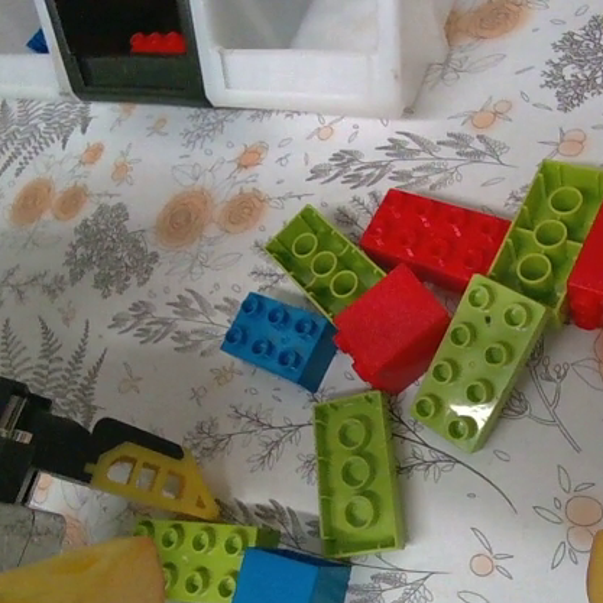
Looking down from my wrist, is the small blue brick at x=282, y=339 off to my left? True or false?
True

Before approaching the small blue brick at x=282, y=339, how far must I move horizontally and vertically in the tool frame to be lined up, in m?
0.039 m left; 0.033 m down

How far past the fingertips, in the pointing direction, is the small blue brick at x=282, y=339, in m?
Around 0.163 m

